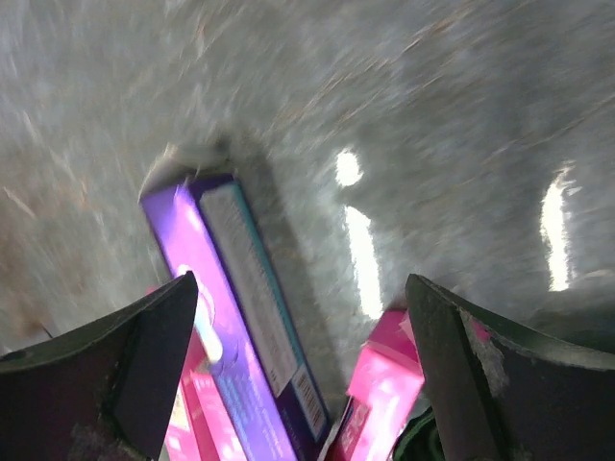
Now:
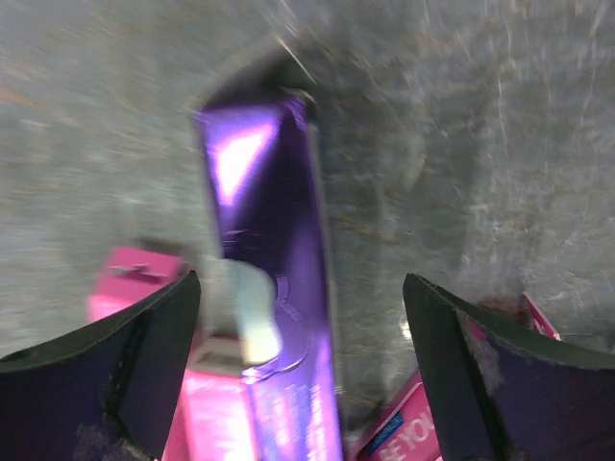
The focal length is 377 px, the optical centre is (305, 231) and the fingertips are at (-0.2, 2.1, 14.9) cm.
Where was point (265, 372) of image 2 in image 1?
[219, 367]
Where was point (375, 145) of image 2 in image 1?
[281, 192]
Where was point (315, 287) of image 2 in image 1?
[232, 304]
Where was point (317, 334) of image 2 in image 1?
[241, 338]
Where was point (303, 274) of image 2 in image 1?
[223, 295]
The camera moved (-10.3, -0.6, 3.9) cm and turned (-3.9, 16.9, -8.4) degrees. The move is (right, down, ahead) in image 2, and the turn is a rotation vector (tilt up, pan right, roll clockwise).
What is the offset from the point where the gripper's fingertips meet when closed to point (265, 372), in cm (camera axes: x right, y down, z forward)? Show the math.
Same point in image 1: (219, 367)
Lens distortion: small
With the camera's turn undone = (219, 367) rotated by (3.9, -16.9, 8.4) degrees = (73, 330)
Shift in x = 73 - 265 = -192 px
Pixels from centre = 73 - 305 = -232 px
Depth = (focal length * move right - pixels from centre * move ahead) / shift = (377 * (-10.3) - (-232) * 3.9) / (-192) = (-3883.1 - (-904.8)) / (-192) = -2978.3 / (-192) = 15.5 cm
Right of the camera = (x - centre x) * depth / focal length = (265 - 305) * 15.5 / 377 = -1.6 cm
Down from the camera = (y - centre y) * depth / focal length = (372 - 231) * 15.5 / 377 = 5.8 cm
From the fingertips = (right, down, depth) - fingertips = (-1.6, 5.8, 15.5) - (-0.2, 2.1, 14.9) = (-1.4, 3.7, 0.6) cm
Would the fingertips close on that exact spot? no
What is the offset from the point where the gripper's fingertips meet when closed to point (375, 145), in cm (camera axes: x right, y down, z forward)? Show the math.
Same point in image 1: (281, 192)
Lens distortion: small
With the camera's turn undone = (281, 192) rotated by (3.9, -16.9, 8.4) degrees = (172, 150)
Shift in x = 172 - 375 = -203 px
Pixels from centre = 172 - 305 = -133 px
Depth = (focal length * move right - pixels from centre * move ahead) / shift = (377 * (-10.3) - (-133) * 3.9) / (-203) = (-3883.1 - (-518.7)) / (-203) = -3364.4 / (-203) = 16.6 cm
Right of the camera = (x - centre x) * depth / focal length = (375 - 305) * 16.6 / 377 = 3.1 cm
Down from the camera = (y - centre y) * depth / focal length = (145 - 231) * 16.6 / 377 = -3.8 cm
From the fingertips = (right, down, depth) - fingertips = (3.1, -3.8, 16.6) - (-0.2, 2.1, 14.9) = (3.3, -5.9, 1.7) cm
Would the fingertips close on that exact spot? no
